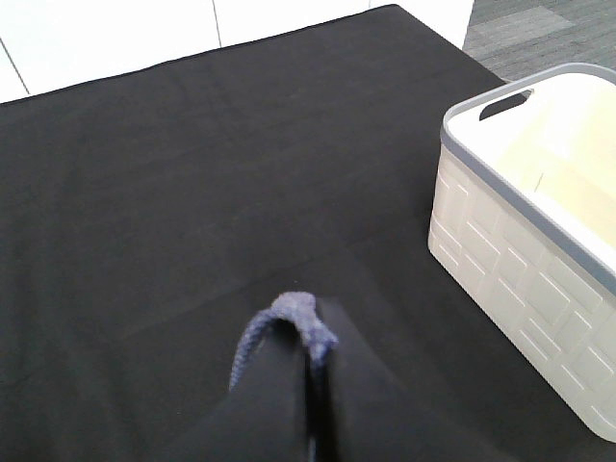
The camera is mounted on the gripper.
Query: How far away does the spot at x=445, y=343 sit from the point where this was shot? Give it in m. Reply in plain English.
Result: Roughly 0.564 m.
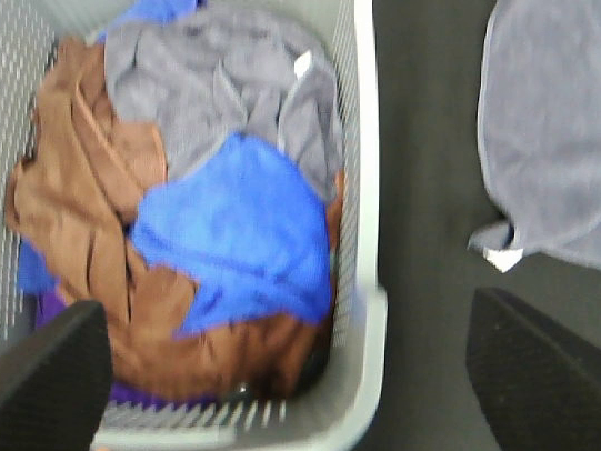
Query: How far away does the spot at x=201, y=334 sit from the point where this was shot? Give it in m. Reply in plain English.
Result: Roughly 0.386 m.
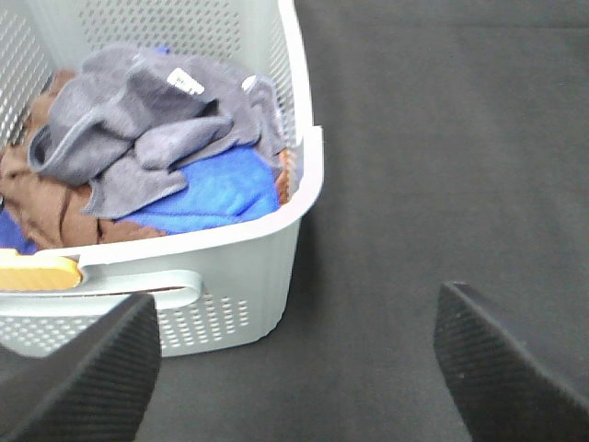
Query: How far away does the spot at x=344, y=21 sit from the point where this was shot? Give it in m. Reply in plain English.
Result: Roughly 0.676 m.
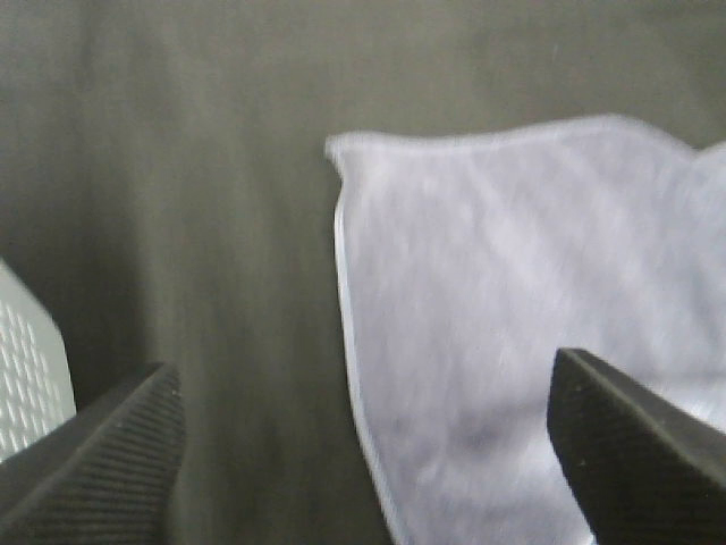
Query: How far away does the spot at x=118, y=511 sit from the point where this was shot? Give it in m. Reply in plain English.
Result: Roughly 0.091 m.
